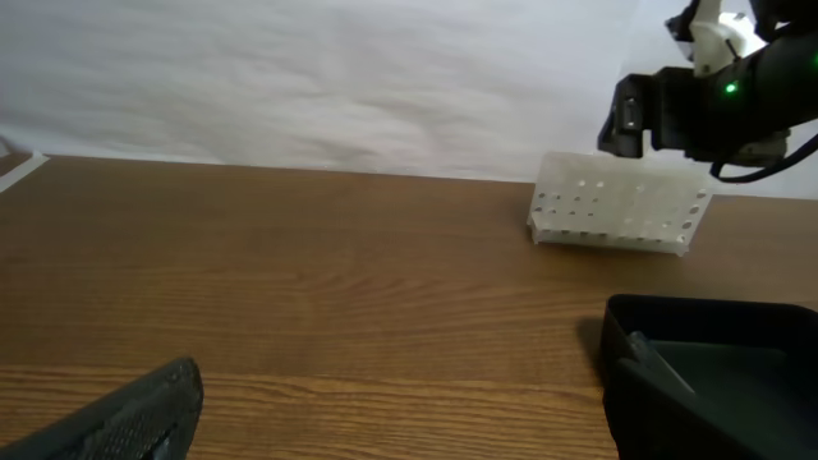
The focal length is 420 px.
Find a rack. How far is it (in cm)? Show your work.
Location: (620, 206)
Edges: (532, 196), (704, 211)
Span in pixels = √((704 − 532)² + (211 − 196)²) = 173 px
Physical span ≈ 19.0 cm
Depth = focal length × physical span / span in pixels = 420 × 19.0 / 173 = 46.1 cm
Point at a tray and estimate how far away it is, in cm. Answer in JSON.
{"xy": [716, 345], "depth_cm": 35.1}
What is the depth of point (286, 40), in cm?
54.1
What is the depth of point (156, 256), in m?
0.421
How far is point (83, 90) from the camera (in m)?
0.579
